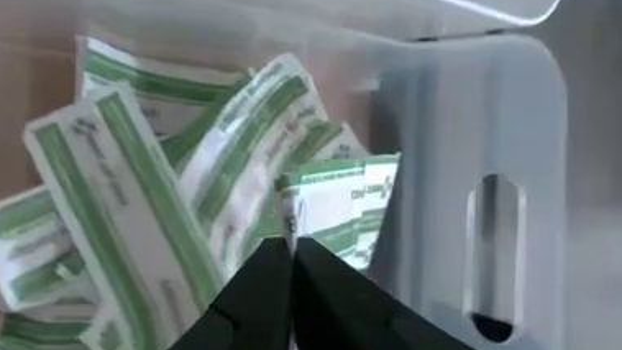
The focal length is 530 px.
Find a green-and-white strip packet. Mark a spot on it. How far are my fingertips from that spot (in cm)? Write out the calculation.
Where the fingertips would meet: pixel (295, 258), depth ≈ 10.9 cm
Green-and-white strip packet: pixel (100, 163), depth ≈ 15.3 cm
Forward = object depth - fingertip depth = 15.3 - 10.9 = 4.4 cm
Right of the fingertips ≈ -5.2 cm
Down from the fingertips ≈ -2.0 cm
Total distance = √(forward² + right² + down²) = √(4.4² + (-5.2)² + (-2.0)²) = 7.1 cm
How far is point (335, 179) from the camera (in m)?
0.126
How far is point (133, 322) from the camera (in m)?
0.147
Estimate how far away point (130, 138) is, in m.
0.155
